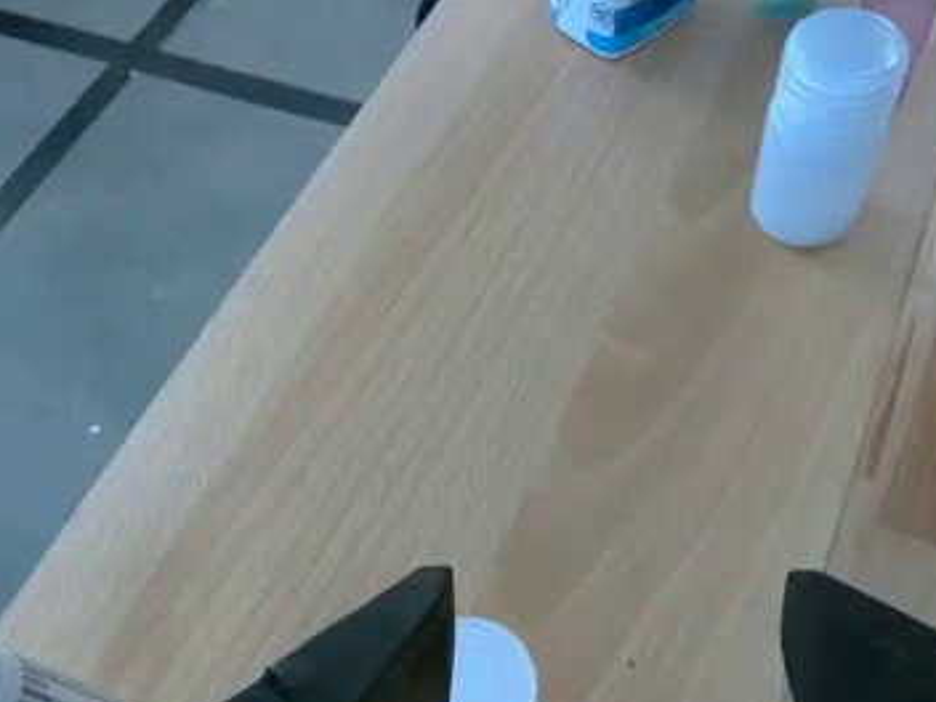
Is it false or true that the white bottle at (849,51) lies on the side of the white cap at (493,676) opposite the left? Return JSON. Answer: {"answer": "true"}
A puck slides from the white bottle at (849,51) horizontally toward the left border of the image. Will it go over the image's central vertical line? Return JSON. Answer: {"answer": "yes"}
